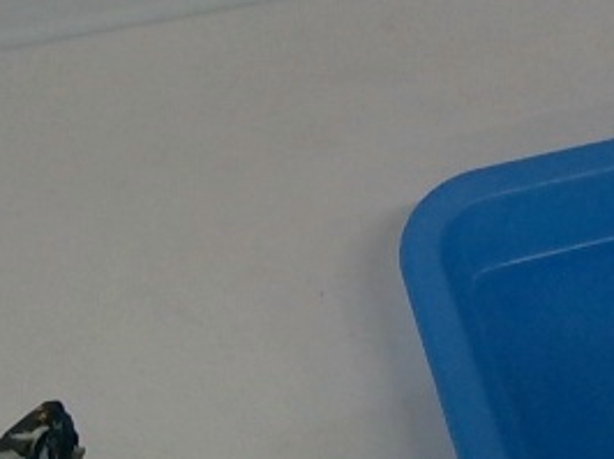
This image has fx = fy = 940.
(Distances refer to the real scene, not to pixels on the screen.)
Length of the straight line joining the point at (185,381) and the point at (21,282)?
8.0 centimeters
From this vantage point, how far off is the point at (31,236)?
37.1 centimeters
is the point at (185,381) nearer to camera compared to the point at (592,84)
Reply YES or NO.
YES
